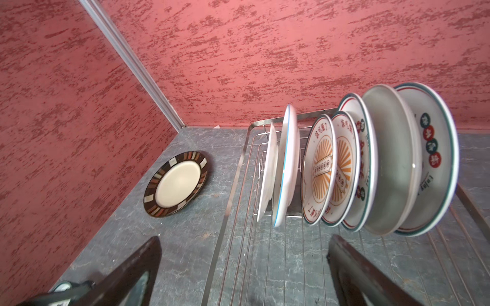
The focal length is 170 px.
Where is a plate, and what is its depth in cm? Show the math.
Location: (434, 121)
Edge pixels: (427, 86), (427, 231)
Apparent size = 231 - 86 = 145 px
Real size ≈ 15.1 cm
Depth = focal length × real size / apparent size = 170 × 15.1 / 145 = 17.7 cm
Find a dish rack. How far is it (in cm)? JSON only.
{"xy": [269, 268], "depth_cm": 32.0}
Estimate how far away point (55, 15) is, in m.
0.481
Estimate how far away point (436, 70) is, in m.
0.322
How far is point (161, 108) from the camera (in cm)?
76.4
